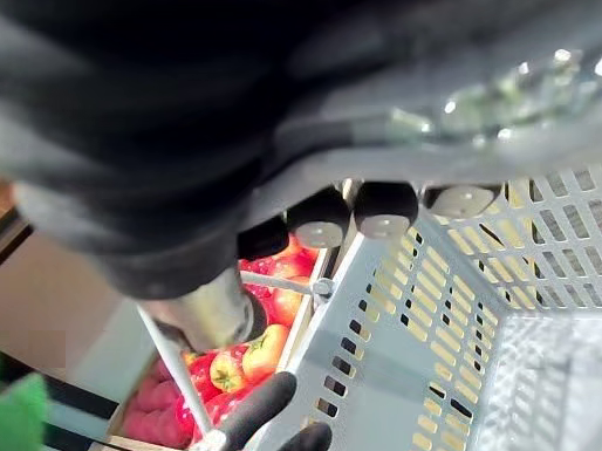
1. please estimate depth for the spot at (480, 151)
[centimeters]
6.3 cm
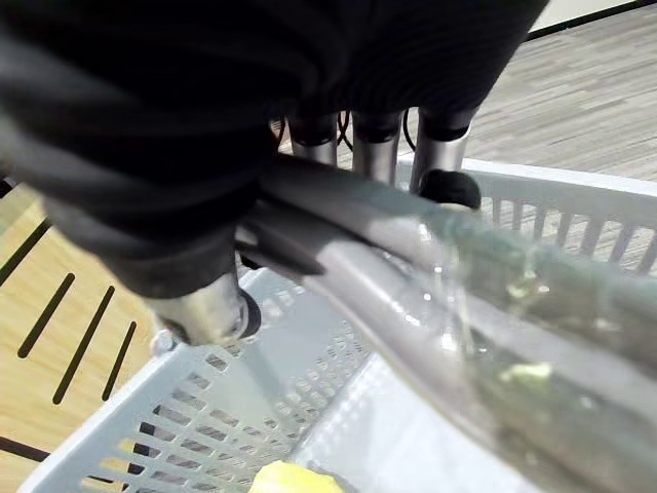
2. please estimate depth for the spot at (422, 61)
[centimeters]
6.3 cm
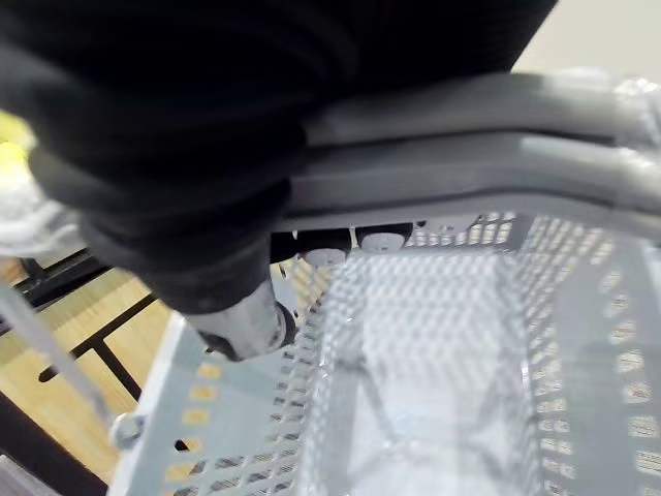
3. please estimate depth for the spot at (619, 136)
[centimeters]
6.2 cm
